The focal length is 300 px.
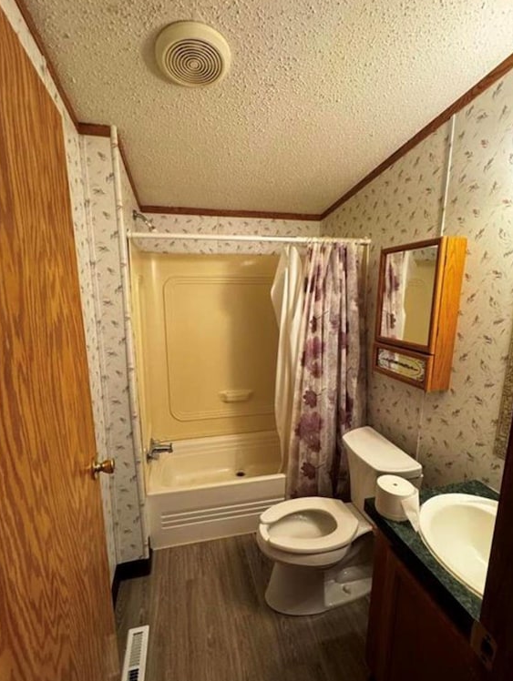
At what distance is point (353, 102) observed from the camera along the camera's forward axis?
3.86 feet

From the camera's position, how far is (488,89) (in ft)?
3.69

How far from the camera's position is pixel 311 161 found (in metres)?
1.62

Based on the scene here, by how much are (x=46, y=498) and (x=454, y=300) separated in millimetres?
1479

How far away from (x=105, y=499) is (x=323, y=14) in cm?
196

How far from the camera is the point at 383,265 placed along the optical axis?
161cm

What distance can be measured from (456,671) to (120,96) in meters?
2.01

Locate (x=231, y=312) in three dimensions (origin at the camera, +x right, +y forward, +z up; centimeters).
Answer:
(-21, 254, 23)

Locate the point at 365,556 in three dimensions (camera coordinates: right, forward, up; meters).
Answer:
(0.58, 1.62, -1.16)

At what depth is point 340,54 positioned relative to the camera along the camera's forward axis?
3.16 ft

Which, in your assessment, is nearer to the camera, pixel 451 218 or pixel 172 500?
pixel 451 218

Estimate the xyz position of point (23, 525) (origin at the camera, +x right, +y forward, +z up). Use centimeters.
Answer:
(-39, 49, -31)

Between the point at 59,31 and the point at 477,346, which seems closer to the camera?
the point at 59,31

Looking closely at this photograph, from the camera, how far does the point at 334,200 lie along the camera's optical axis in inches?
85.5

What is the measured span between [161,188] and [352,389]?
1.71 metres

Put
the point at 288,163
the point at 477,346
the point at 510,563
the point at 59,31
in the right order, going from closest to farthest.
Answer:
the point at 510,563, the point at 59,31, the point at 477,346, the point at 288,163

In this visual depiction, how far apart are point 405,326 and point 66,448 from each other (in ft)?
4.70

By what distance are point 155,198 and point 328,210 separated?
1.26m

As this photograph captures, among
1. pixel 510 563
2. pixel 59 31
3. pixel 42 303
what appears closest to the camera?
pixel 510 563

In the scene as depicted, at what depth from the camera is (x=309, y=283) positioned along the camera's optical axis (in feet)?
5.79

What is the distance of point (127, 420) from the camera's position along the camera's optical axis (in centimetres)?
148

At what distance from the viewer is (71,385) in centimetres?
76

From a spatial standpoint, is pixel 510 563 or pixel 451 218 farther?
pixel 451 218
